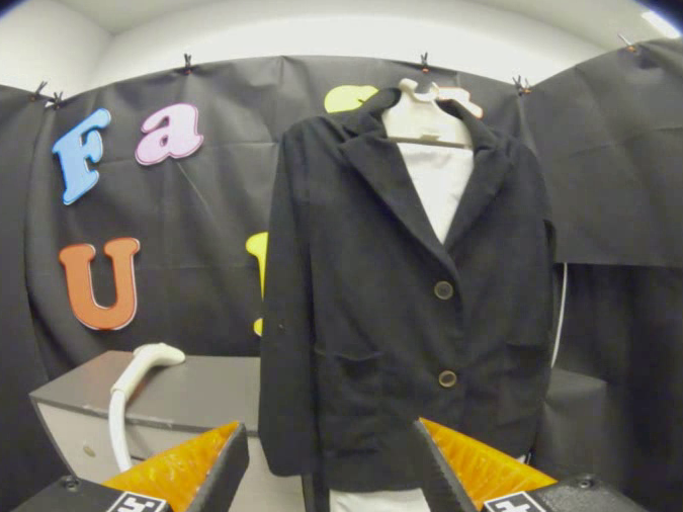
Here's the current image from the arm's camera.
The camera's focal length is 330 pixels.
the grey tabletop @ <185, 401> distance from lens (metres): 0.427
distance from camera to the spot at <265, 451> (metres): 0.350
camera-to-spot at <89, 325> distance (metres): 0.761
the spot at <332, 116> distance from lens (metres): 0.454
depth reading for the spot at <325, 340> (metres): 0.372
depth of the spot at <551, 232> (metres): 0.439
